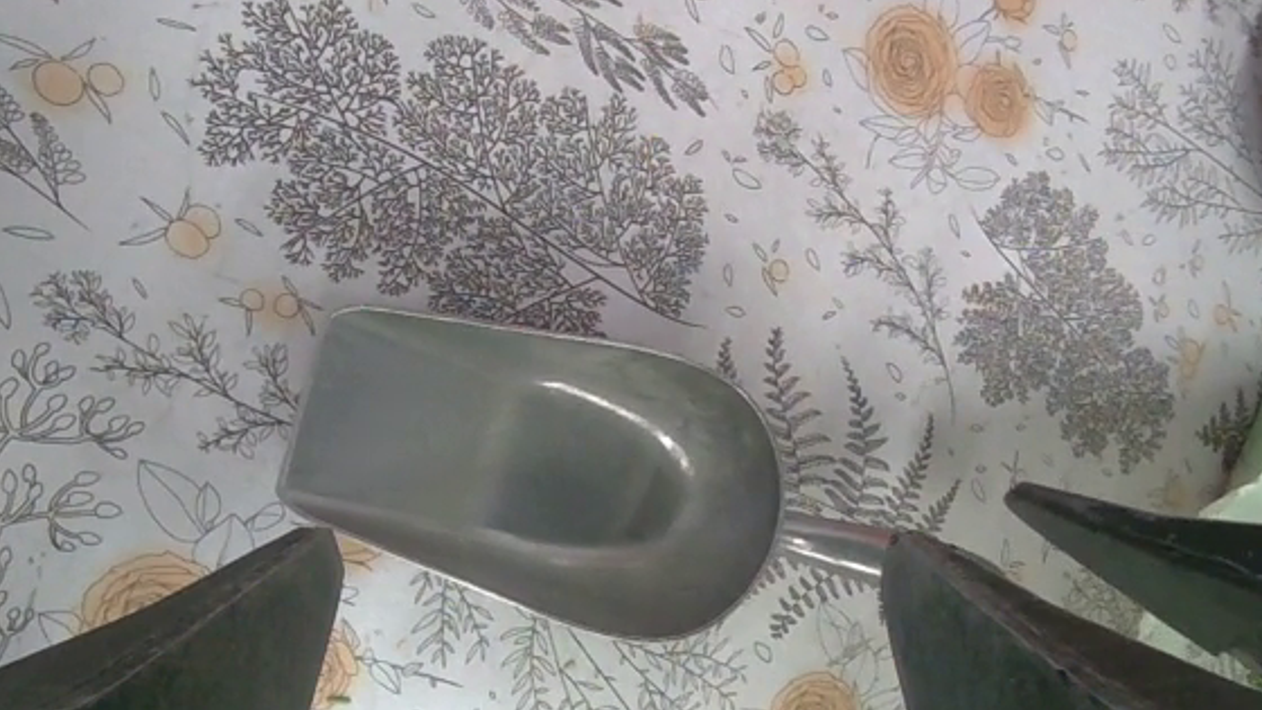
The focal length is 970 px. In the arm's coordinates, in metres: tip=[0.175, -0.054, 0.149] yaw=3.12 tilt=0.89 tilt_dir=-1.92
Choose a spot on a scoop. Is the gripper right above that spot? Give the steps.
Scoop: at (546, 460)
Spot straight below the gripper: (436, 474)
Gap right in the image ≈ 0.034 m
Gap up in the image ≈ 0.003 m
Image right, in the arm's axes = (cos(yaw), sin(yaw)) = (cos(3.12), sin(3.12)) = (-1.000, 0.022)
Image up, in the arm's axes = (-sin(yaw), cos(yaw)) = (-0.022, -1.000)
Move = gap right · image right + gap up · image up = 0.034 · (-1.000, 0.022) + 0.003 · (-0.022, -1.000) = (-0.034, -0.002) m
New position = tip + move = (0.175, -0.054) + (-0.034, -0.002) = (0.141, -0.056) m
Length of the move = √((-0.034)² + (-0.002)²) = 0.034 m
Lined up (within 0.02 m)? 0.034 ≥ 0.02, so no
